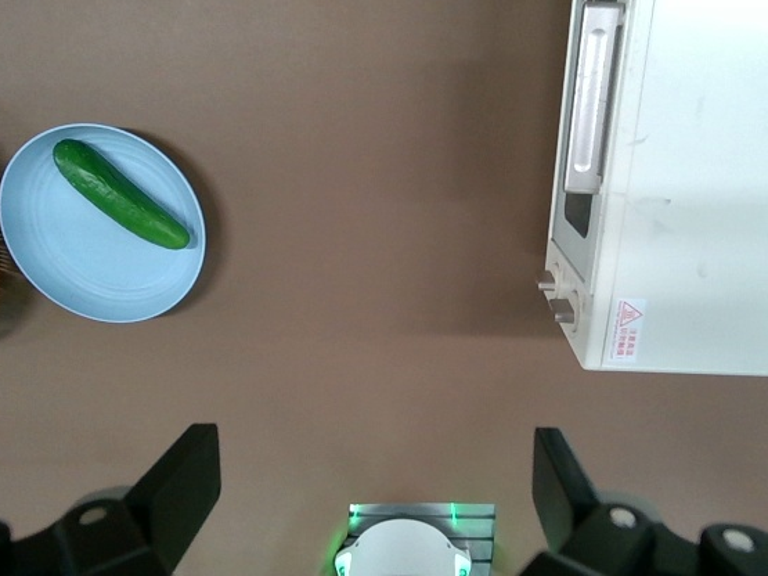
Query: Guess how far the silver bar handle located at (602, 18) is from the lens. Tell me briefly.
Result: Around 36.5 cm.
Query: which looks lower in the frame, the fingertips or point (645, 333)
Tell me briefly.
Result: The fingertips are lower in the frame.
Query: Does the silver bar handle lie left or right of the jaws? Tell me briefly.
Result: Right, that's it.
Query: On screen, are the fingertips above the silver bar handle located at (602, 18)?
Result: No.
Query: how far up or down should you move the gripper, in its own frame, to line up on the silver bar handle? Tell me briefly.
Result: Jog 18.1 cm up.
